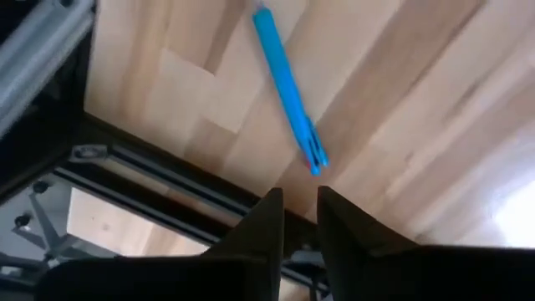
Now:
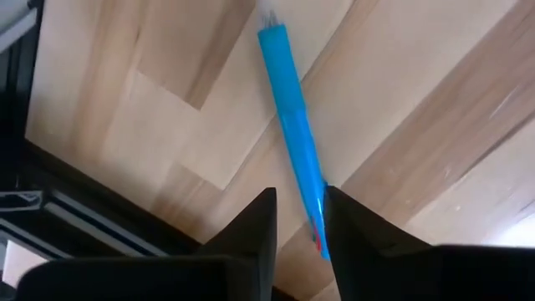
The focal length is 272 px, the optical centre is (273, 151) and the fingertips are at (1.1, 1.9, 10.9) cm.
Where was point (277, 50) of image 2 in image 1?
[266, 26]
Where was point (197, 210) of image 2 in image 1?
[217, 152]
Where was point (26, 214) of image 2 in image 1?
[92, 165]
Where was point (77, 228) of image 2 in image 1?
[131, 174]
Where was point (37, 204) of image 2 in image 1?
[103, 155]
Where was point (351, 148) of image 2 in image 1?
[324, 91]
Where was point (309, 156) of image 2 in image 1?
[296, 102]
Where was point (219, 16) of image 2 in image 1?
[224, 6]
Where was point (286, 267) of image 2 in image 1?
[289, 193]
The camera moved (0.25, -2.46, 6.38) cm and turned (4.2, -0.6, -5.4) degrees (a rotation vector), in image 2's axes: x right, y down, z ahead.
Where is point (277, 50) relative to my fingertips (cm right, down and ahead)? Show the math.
Match in image 1: (266, 26)
Lens distortion: small
Corrected for the turn = (266, 26) rotated by (-4.2, 0.6, 5.4) degrees = (280, 49)
Disparity in x = 280 - 277 = 3 px, too small to triangulate
Estimated depth ≈ 11.8 cm
Right of the camera = (x - centre x) · depth / focal length = (277 - 273) · 11.8 / 272 = 0.2 cm
Down from the camera = (y - centre y) · depth / focal length = (50 - 151) · 11.8 / 272 = -4.4 cm
From the fingertips = (right, down, depth) - fingertips = (0.2, -4.4, 11.8) - (1.1, 1.9, 10.9) = (-0.9, -6.3, 0.9) cm
Is that point where the fingertips would close? no
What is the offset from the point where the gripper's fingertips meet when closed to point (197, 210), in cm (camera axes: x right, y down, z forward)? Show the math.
Match in image 1: (217, 152)
Lens distortion: small
Corrected for the turn = (217, 152) rotated by (-4.2, 0.6, 5.4) degrees = (219, 167)
Disparity in y = 167 - 210 = -43 px
Pixels from centre = 167 - 151 = 16 px
Depth = (focal length · move down - pixels from centre · move ahead) / disparity = (272 · (-2.46) - 16 · 6.38) / (-43) = (-669.12 - 102.08) / (-43) = -771.2 / (-43) = 17.9 cm
Right of the camera = (x - centre x) · depth / focal length = (197 - 273) · 17.9 / 272 = -5.0 cm
Down from the camera = (y - centre y) · depth / focal length = (210 - 151) · 17.9 / 272 = 3.9 cm
From the fingertips = (right, down, depth) - fingertips = (-5.0, 3.9, 17.9) - (1.1, 1.9, 10.9) = (-6.1, 2.0, 7.0) cm
Is that point where the fingertips would close? no
